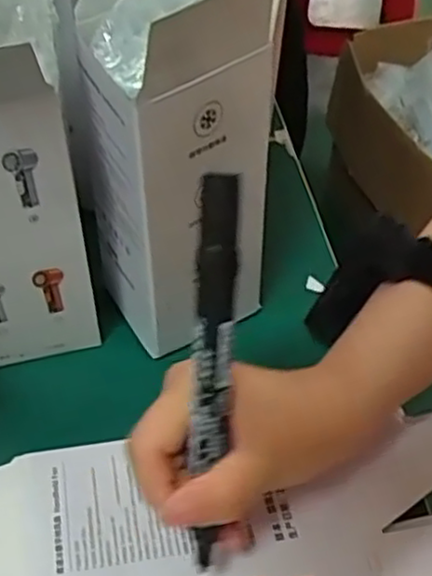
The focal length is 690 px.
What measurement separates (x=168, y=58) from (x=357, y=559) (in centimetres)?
22.5

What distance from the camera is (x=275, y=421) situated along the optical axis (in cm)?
27.2

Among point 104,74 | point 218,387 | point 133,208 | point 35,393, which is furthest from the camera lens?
point 35,393

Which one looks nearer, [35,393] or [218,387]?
[218,387]

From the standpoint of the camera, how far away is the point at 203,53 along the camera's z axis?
0.897ft

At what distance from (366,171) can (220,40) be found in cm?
125.9

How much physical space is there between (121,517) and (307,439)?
3.94 inches

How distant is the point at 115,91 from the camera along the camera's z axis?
0.288 metres

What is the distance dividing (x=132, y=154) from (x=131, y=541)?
172 mm

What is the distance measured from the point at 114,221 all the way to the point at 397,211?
1189 millimetres

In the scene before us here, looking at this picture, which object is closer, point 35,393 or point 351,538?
point 351,538

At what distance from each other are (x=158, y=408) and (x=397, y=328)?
0.115 metres

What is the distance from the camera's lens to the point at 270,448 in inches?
10.45

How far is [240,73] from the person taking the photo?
11.66 inches

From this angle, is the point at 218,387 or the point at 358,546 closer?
the point at 218,387

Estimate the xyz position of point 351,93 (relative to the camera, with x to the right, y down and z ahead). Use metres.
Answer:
(0.271, -0.389, 1.473)

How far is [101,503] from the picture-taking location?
1.043 feet

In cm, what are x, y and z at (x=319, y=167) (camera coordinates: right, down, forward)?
(21.6, -25.0, 150.6)

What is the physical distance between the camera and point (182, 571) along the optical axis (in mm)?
293

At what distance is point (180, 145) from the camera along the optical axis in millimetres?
298

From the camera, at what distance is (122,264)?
1.222 ft

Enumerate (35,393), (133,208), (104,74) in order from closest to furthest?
1. (104,74)
2. (133,208)
3. (35,393)

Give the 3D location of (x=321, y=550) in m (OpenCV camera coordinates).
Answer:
(0.048, 0.119, 0.307)
